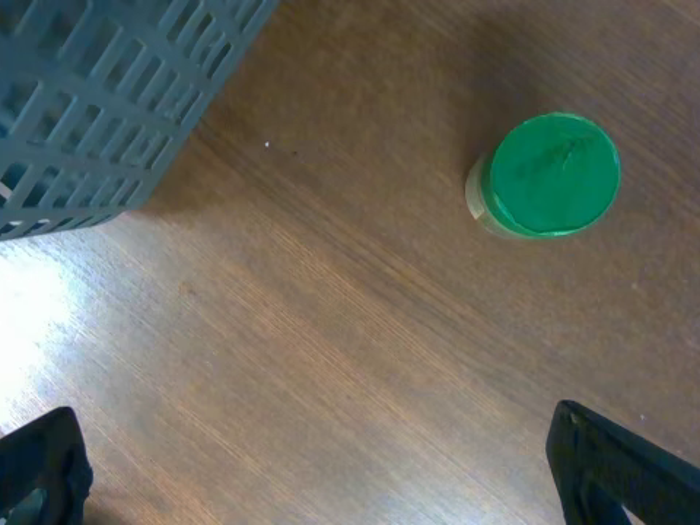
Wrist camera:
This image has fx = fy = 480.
Q1. If a tag for the gripper must sit beside it facing away from the green-lidded jar, should it go on the gripper's left or right side?
A1. Left

Q2. If this photo were rotated 180 degrees, would the green-lidded jar end up right of centre?
A2. No

Q3. If a grasp were aimed at the exact centre of this view, on which side of the gripper would the grey basket at x=31, y=102 be, left or right?
A3. Left

